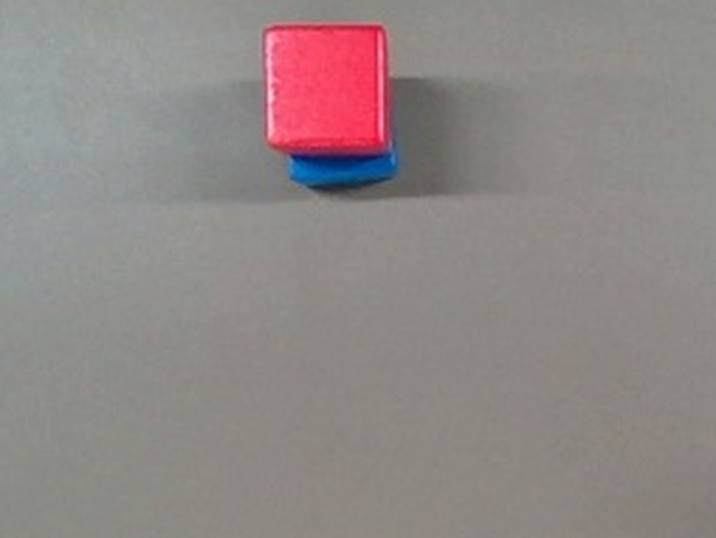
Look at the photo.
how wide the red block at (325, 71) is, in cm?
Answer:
4.9 cm.
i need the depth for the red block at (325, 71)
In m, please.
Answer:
0.440 m.
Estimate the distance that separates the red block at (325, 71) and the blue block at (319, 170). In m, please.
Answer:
0.069 m.
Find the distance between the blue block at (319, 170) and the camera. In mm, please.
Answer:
503 mm.
